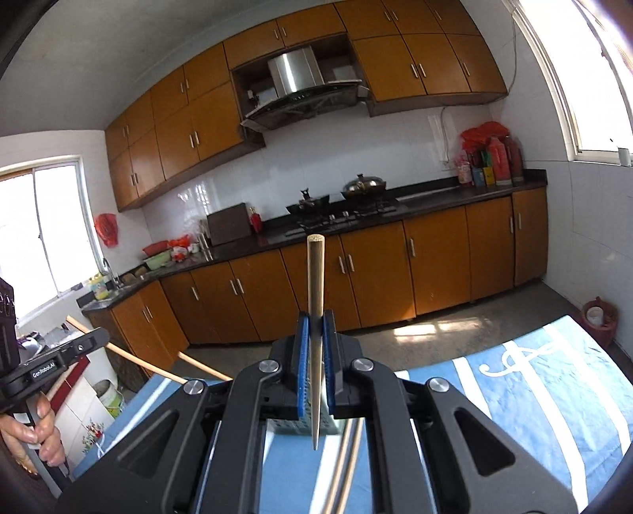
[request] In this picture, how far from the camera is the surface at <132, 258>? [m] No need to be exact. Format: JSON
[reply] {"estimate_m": 2.03}
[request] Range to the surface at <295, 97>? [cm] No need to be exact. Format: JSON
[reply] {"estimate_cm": 131}
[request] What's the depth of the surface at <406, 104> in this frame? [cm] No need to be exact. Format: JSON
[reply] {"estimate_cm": 143}
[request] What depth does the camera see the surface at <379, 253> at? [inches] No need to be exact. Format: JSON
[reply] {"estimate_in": 56}
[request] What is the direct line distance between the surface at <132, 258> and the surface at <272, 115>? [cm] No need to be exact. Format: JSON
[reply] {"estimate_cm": 198}
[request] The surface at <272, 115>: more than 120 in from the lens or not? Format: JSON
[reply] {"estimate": false}
